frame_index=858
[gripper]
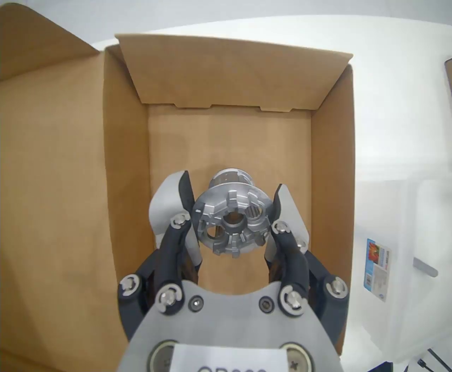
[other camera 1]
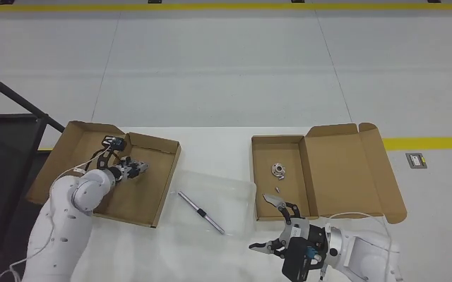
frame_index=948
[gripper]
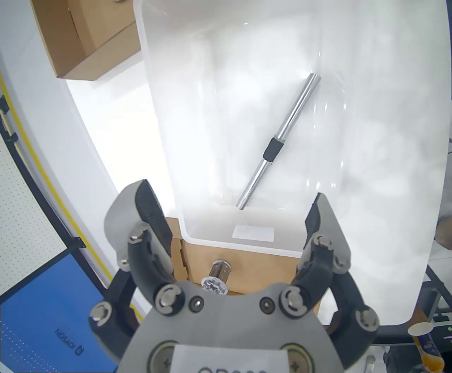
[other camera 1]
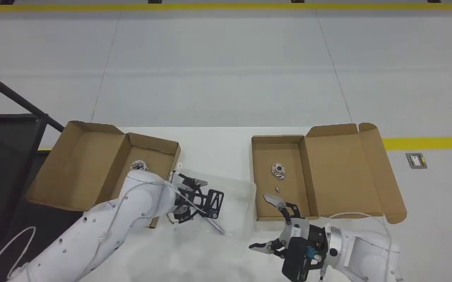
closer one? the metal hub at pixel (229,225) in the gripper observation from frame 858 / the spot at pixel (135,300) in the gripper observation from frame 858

The spot at pixel (135,300) in the gripper observation from frame 858 is closest.

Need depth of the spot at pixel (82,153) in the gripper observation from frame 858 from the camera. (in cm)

Approximately 12.8 cm.

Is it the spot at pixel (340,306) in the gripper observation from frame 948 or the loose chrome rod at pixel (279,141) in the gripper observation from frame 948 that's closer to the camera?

The spot at pixel (340,306) in the gripper observation from frame 948 is closer to the camera.

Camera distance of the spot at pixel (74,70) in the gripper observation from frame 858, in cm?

Around 12.1 cm.

